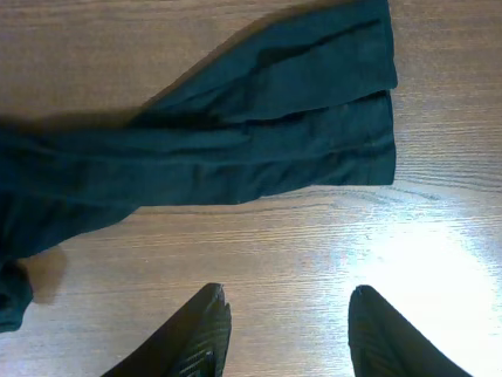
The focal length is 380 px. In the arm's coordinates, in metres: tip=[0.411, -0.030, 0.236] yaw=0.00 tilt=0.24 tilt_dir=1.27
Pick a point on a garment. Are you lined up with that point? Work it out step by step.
Garment: pixel (274, 125)
Where the gripper would land: (269, 153)
Gap right in the image ≈ 0.004 m
Gap up in the image ≈ 0.023 m
Image right, in the arm's axes = (cos(yaw), sin(yaw)) = (cos(0.00), sin(0.00)) = (1.000, 0.000)
Image up, in the arm's axes = (-sin(yaw), cos(yaw)) = (0.000, 1.000)
Move = gap right * image right + gap up * image up = 0.004 * (1.000, 0.000) + 0.023 * (0.000, 1.000) = (0.004, 0.023) m
New position = tip + move = (0.411, -0.030) + (0.004, 0.023) = (0.415, -0.007) m
Length of the move = sqrt(0.004^2 + 0.023^2) = 0.023 m
Lined up (within 0.02 m)? 0.023 >= 0.02, so no
